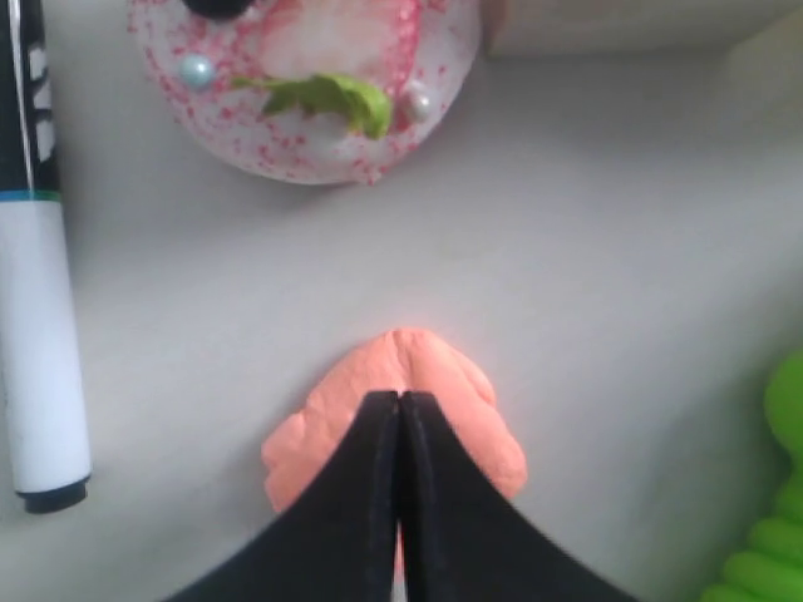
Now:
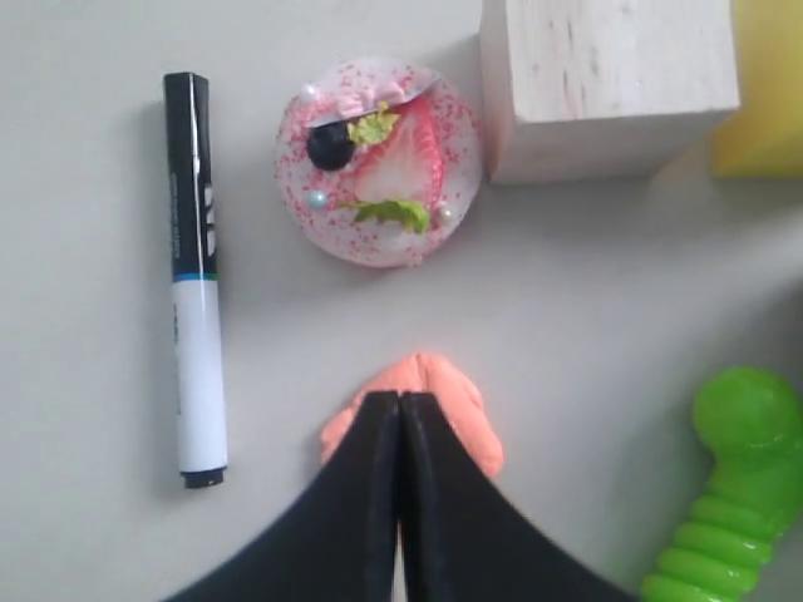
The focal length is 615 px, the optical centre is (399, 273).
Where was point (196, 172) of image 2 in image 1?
[14, 23]
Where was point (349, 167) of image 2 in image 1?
[253, 13]
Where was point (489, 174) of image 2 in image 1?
[491, 35]
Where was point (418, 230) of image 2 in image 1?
[372, 131]
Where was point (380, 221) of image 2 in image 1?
[308, 113]
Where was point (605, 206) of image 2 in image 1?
[660, 94]
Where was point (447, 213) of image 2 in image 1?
[423, 102]
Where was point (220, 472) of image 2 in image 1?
[80, 486]
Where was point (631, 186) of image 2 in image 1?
[701, 63]
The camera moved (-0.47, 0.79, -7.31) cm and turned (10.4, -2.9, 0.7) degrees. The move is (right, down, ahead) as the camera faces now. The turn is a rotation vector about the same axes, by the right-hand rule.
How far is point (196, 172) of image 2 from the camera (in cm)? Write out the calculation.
In image 1: (14, 23)
Lens distortion: small
Without the rotation = (14, 23) rotated by (-10.4, 2.9, -0.7) degrees = (73, 155)
Disparity in x = 73 − 196 = -123 px
Pixels from centre = 73 − 399 = -326 px
Depth = (focal length × move right − pixels from centre × move ahead) / disparity = (615 × (-0.47) − (-326) × (-7.31)) / (-123) = (-289.05 − 2383.06) / (-123) = -2672.11 / (-123) = 21.7 cm
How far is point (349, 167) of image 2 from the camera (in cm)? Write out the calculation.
In image 1: (253, 13)
Lens distortion: small
Without the rotation = (253, 13) rotated by (-10.4, 2.9, -0.7) degrees = (290, 140)
Disparity in x = 290 − 349 = -59 px
Pixels from centre = 290 − 399 = -109 px
Depth = (focal length × move right − pixels from centre × move ahead) / disparity = (615 × (-0.47) − (-109) × (-7.31)) / (-59) = (-289.05 − 796.79) / (-59) = -1085.84 / (-59) = 18.4 cm
